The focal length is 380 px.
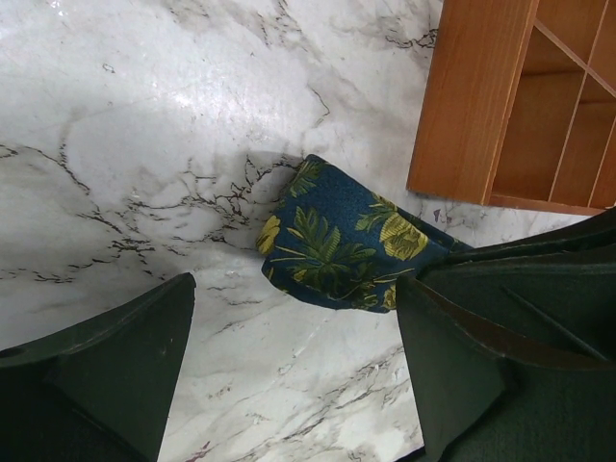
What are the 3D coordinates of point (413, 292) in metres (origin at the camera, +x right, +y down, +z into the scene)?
(0.034, 0.019, 0.125)

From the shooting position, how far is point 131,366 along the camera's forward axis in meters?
0.096

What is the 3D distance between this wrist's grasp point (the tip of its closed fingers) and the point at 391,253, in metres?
0.042

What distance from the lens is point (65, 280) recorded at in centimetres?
12.8

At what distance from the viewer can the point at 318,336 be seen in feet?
0.703

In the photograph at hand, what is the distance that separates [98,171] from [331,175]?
8.1 centimetres

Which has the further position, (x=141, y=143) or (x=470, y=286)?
(x=470, y=286)

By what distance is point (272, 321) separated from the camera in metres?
0.190

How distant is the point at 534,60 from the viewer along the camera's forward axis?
0.728 feet

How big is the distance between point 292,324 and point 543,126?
0.207 m

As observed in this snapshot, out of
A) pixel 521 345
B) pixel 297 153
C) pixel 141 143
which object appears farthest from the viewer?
pixel 297 153

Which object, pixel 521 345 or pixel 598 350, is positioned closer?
pixel 521 345

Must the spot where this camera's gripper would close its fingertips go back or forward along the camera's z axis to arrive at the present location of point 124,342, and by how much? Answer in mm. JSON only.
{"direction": "back", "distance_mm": 56}

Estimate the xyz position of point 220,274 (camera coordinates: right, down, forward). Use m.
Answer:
(-0.039, 0.017, 0.165)

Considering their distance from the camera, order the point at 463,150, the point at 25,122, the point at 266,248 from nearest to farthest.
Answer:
1. the point at 25,122
2. the point at 266,248
3. the point at 463,150

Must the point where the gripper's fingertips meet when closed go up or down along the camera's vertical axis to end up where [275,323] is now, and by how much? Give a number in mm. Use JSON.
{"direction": "down", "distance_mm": 26}

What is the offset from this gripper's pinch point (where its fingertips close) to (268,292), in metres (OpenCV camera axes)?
(-0.014, 0.009, 0.034)

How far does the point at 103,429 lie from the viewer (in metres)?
0.083

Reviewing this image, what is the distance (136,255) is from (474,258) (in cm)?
14.7

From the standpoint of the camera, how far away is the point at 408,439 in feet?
1.046

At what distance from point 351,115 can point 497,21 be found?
8.5 cm

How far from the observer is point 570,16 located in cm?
23.5

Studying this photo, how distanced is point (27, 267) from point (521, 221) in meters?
0.362

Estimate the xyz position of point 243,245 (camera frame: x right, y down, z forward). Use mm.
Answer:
(-30, 5, 168)

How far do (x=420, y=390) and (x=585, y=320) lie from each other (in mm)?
79

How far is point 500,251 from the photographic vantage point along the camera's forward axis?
174 mm

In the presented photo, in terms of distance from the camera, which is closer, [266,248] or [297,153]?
[266,248]
